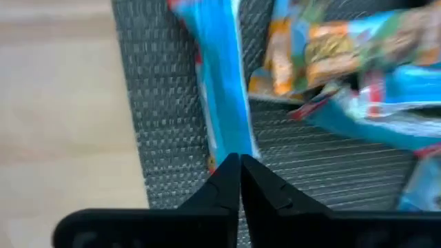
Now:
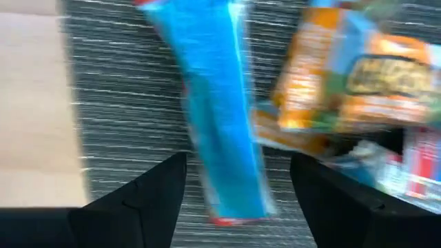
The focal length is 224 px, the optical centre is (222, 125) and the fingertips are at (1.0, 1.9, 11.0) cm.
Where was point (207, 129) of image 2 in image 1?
[214, 87]
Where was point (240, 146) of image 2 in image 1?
[236, 97]
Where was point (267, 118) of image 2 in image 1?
[261, 82]
